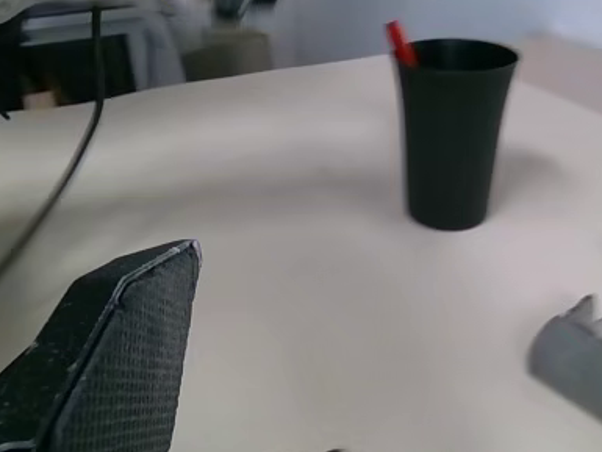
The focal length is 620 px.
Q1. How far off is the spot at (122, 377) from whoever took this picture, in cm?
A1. 7.2 centimeters, roughly.

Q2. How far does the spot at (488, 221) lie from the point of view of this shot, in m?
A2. Somewhere near 0.429 meters.

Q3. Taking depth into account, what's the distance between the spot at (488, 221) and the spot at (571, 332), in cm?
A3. approx 16.2 centimeters

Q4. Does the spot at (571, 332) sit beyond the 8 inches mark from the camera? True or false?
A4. true

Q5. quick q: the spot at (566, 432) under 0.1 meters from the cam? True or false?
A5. false

